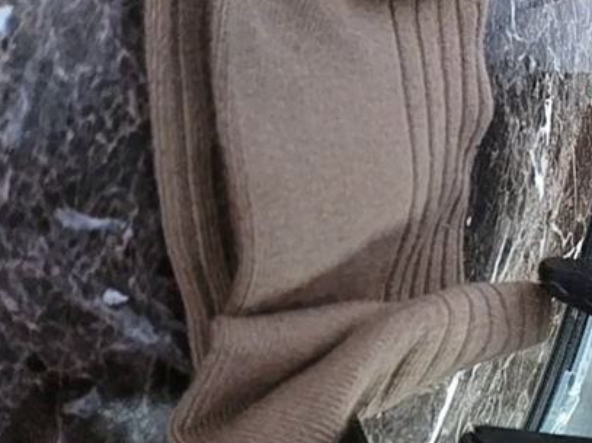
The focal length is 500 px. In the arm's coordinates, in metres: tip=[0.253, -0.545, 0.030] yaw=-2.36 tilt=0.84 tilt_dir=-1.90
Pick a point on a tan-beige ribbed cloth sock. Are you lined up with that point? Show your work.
Tan-beige ribbed cloth sock: at (354, 95)
Spot straight below the gripper: (285, 401)
Gap right in the picture ≈ 0.011 m
Gap up in the picture ≈ 0.065 m
Picture right, in the arm's axes = (cos(yaw), sin(yaw)) = (cos(-2.36), sin(-2.36)) = (-0.710, -0.704)
Picture up, in the arm's axes = (-sin(yaw), cos(yaw)) = (0.704, -0.710)
Move = gap right × picture right + gap up × picture up = 0.011 × (-0.710, -0.704) + 0.065 × (0.704, -0.710) = (0.038, -0.054) m
New position = tip + move = (0.253, -0.545) + (0.038, -0.054) = (0.291, -0.599) m
Distance to move = √(0.038² + (-0.054)²) = 0.066 m
Lined up (within 0.02 m)? 0.066 ≥ 0.02, so no
